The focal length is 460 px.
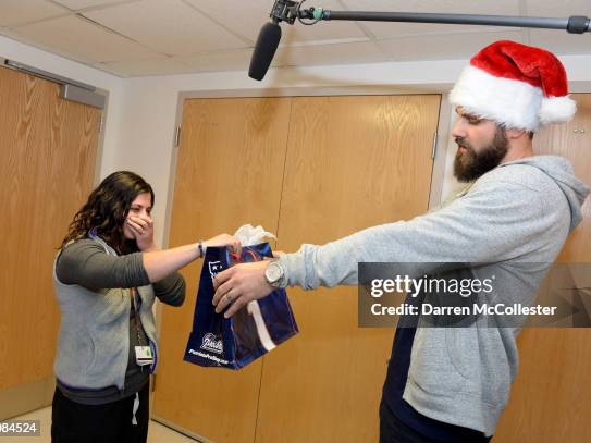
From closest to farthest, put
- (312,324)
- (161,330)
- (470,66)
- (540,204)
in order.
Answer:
(540,204) < (470,66) < (312,324) < (161,330)

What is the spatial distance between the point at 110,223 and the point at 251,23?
102cm

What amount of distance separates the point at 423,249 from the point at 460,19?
2.01 ft

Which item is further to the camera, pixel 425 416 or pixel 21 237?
pixel 21 237

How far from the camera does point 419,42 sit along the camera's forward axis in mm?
1924

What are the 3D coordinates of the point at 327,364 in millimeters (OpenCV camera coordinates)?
(160, 722, 2315)

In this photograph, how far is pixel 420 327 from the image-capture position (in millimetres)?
1149

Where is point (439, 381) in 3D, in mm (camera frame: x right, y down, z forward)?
(340, 378, 1080)

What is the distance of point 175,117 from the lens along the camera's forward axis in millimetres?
2883

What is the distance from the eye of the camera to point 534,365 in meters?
1.90

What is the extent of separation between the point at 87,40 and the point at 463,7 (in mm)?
1896

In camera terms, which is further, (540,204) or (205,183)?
(205,183)

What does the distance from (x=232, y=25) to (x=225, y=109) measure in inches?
28.7

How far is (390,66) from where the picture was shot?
2.21 meters

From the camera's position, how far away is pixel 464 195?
110 cm

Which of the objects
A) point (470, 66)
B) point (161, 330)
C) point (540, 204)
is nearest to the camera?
point (540, 204)

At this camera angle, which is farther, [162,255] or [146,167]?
[146,167]

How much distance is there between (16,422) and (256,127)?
223cm

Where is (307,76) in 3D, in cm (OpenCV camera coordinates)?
(6, -76, 241)

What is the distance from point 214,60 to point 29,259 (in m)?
1.60

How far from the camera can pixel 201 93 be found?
9.07 feet

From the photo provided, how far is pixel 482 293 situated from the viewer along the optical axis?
1083 millimetres

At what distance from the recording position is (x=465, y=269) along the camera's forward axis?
1.11 meters
